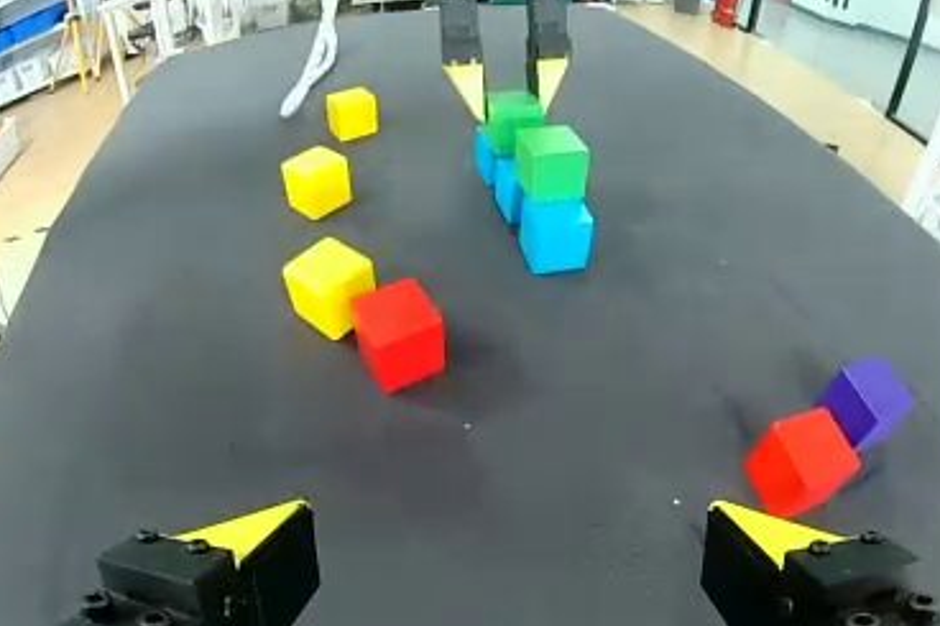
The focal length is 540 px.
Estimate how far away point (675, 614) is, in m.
0.157
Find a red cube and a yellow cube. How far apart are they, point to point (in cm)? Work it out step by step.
Red cube: pixel (397, 320), depth ~ 20.6 cm
Yellow cube: pixel (328, 274), depth ~ 22.2 cm
Difference across the image ~ 4.1 cm
Depth difference = 22.2 - 20.6 = 1.6 cm
Straight-line distance = sqrt(difference across the image**2 + depth difference**2) = sqrt(4.1**2 + 1.6**2) = 4.4 cm
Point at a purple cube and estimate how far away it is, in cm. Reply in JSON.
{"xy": [867, 397], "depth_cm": 19.4}
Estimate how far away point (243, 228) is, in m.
0.293
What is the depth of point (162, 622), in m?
0.053
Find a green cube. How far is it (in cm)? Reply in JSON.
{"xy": [550, 162], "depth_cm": 25.0}
